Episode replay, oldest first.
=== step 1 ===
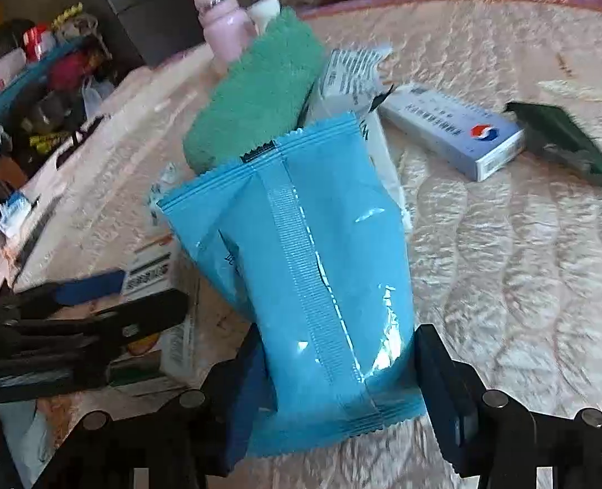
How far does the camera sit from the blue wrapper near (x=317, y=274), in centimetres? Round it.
10 cm
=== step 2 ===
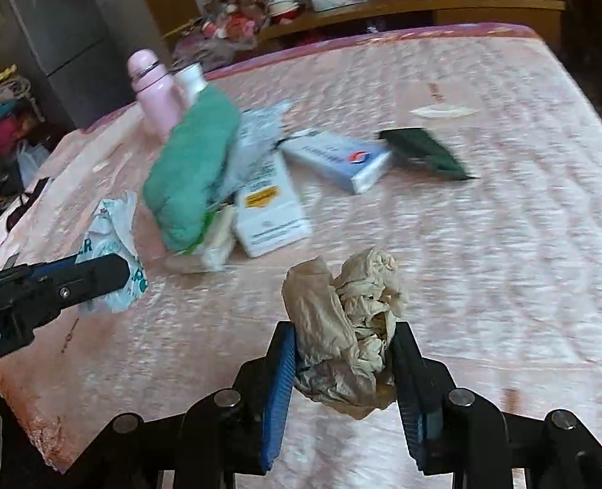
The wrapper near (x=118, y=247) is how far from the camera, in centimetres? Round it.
15 cm
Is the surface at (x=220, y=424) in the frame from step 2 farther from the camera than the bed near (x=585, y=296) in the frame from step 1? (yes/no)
no
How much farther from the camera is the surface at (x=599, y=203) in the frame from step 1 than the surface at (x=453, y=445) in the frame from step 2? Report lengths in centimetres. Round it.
8 cm
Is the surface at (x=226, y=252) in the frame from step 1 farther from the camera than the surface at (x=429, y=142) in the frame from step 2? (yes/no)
no
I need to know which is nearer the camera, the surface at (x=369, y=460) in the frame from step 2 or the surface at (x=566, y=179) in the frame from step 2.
the surface at (x=369, y=460) in the frame from step 2
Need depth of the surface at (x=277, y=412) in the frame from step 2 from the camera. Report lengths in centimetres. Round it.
8 cm
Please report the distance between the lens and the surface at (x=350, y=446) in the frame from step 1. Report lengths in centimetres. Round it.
13 cm
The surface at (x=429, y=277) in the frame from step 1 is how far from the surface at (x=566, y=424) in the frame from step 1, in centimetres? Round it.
11 cm
